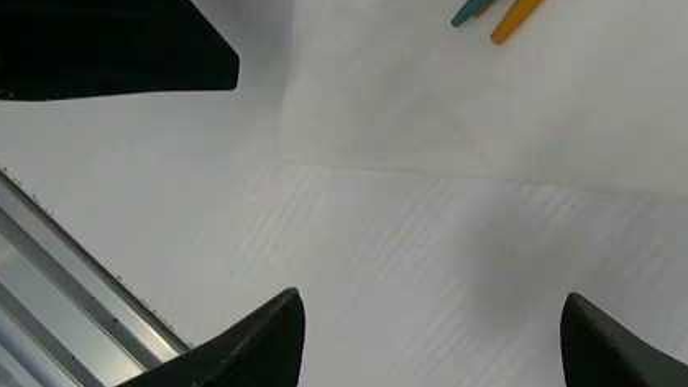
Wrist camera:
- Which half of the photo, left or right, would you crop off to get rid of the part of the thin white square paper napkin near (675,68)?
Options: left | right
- right
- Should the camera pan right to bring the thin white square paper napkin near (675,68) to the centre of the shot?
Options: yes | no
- yes
